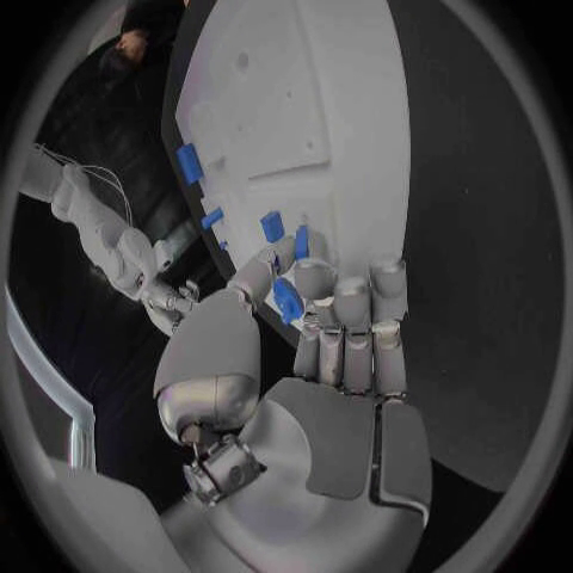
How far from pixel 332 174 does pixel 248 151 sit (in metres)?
0.09

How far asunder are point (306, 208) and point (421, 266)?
9.6 centimetres

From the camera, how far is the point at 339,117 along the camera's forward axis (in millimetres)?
71

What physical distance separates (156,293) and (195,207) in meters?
0.31

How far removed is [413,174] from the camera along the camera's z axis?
64 mm

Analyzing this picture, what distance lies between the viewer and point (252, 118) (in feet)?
0.35

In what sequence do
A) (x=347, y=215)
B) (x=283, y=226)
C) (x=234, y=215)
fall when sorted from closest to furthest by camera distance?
(x=347, y=215), (x=283, y=226), (x=234, y=215)

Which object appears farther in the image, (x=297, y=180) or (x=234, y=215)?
(x=234, y=215)

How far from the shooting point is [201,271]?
1.32m

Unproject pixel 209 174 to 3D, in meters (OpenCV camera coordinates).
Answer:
(-0.139, -0.158, 0.234)

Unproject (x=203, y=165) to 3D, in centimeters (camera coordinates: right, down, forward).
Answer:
(-15.0, -17.2, 22.7)

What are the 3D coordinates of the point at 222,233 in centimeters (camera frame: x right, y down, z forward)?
(-13.3, -8.8, 29.8)

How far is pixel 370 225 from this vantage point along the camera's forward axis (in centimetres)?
9.9

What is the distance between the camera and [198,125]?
168mm

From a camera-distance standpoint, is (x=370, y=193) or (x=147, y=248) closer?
(x=370, y=193)

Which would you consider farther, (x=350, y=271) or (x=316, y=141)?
(x=350, y=271)

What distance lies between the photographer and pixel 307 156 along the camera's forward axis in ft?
0.32

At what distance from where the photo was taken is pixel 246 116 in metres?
0.11

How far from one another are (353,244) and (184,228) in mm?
1277

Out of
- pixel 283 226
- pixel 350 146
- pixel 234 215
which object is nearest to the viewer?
pixel 350 146

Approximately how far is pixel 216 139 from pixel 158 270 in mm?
235

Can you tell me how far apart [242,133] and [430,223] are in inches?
6.48

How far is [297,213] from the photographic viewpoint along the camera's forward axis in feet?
0.45
